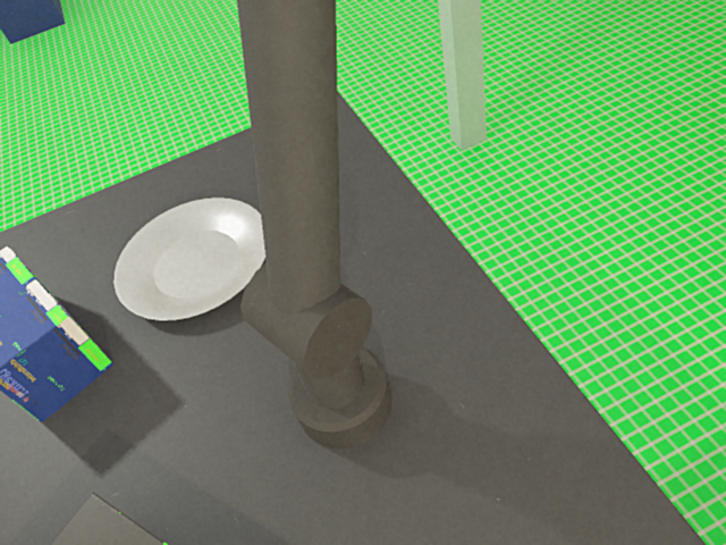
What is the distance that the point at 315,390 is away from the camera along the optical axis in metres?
0.40

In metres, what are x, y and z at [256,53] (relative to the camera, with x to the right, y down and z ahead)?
(-0.044, -0.090, 0.254)

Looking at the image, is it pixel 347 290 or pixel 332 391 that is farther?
pixel 332 391

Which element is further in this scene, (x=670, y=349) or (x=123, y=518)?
(x=670, y=349)

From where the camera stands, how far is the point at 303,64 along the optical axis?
0.26 metres

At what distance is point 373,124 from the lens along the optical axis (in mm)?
2046

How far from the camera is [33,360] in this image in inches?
18.23

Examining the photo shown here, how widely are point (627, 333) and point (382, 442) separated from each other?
111.3 cm

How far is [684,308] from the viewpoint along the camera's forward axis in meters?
1.40

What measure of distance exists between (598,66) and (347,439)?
1952 mm

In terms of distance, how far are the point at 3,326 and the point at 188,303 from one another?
140 mm

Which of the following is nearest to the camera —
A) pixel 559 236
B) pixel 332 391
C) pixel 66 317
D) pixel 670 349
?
pixel 332 391

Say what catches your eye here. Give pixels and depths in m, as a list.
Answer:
- plate [191,259]: 0.580 m

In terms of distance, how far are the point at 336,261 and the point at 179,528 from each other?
228 mm

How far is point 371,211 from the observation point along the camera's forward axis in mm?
582

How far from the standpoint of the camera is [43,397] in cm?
48.5

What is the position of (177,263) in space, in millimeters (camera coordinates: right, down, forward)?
(-174, -8, 579)

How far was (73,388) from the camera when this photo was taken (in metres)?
0.50
